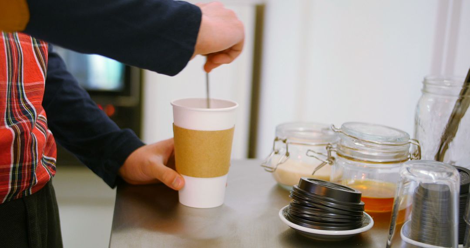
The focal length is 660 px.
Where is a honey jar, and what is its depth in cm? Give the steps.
Position in the image: (371, 161)
Endpoints: (366, 123), (379, 211)
Apparent size = sqrt((379 - 366)**2 + (211 - 123)**2) = 89 px
True size ~ 12.2 cm
Depth = focal length * true size / apparent size = 660 * 12.2 / 89 = 90.5 cm
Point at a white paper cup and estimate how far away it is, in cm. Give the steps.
Position in the image: (192, 123)
Endpoints: (200, 207), (202, 98)
Apparent size = sqrt((202 - 200)**2 + (207 - 98)**2) = 109 px
True size ~ 14.9 cm
Depth = focal length * true size / apparent size = 660 * 14.9 / 109 = 90.2 cm
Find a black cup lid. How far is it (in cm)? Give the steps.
Position in the image: (330, 189)
Endpoints: (299, 182), (360, 197)
Apparent size = sqrt((360 - 299)**2 + (197 - 182)**2) = 63 px
True size ~ 7.7 cm
Depth = focal length * true size / apparent size = 660 * 7.7 / 63 = 80.7 cm
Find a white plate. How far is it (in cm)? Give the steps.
Position in the image: (327, 232)
Endpoints: (281, 219), (371, 228)
Apparent size = sqrt((371 - 281)**2 + (228 - 219)**2) = 90 px
True size ~ 11.0 cm
Depth = focal length * true size / apparent size = 660 * 11.0 / 90 = 80.7 cm
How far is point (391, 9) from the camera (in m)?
1.318
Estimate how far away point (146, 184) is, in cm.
100.7
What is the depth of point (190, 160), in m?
0.901
